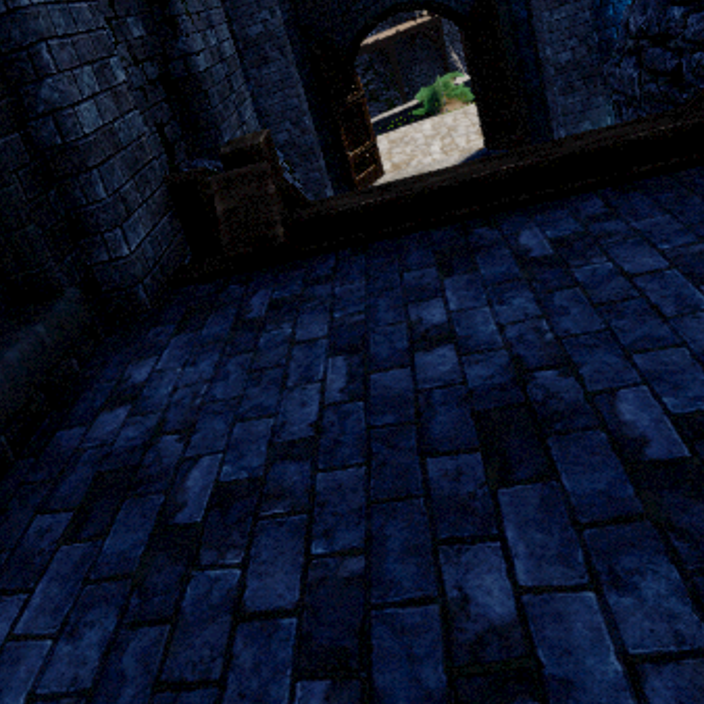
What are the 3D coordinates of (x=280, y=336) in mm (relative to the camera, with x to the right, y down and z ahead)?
(-375, -94, 3364)

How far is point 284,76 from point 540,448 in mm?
11158

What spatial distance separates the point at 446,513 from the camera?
2.14 metres

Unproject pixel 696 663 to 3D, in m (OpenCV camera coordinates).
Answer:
(0.69, 0.62, 1.65)

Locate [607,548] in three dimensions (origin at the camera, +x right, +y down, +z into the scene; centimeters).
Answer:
(62, 47, 193)

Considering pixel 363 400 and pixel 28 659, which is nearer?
pixel 28 659

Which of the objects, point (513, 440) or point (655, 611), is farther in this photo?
point (513, 440)

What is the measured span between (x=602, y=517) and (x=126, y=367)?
7.89 feet

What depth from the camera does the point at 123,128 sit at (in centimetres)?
399

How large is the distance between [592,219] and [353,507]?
86.7 inches

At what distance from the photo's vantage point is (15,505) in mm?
2664

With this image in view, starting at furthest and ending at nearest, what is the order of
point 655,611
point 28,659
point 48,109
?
point 48,109 > point 28,659 > point 655,611

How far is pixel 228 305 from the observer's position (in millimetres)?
3867

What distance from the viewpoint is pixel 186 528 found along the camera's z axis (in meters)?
2.33

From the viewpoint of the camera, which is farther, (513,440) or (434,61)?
(434,61)

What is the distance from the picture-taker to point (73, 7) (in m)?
3.55

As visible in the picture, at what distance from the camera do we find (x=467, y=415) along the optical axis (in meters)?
2.50

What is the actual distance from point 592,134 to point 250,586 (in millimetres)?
3307

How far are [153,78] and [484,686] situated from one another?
5304mm

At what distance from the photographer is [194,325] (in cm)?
373

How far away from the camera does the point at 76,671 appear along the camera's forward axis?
194cm

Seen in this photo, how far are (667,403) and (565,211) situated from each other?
1.76 m

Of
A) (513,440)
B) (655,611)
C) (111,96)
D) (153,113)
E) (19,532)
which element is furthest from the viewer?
(153,113)
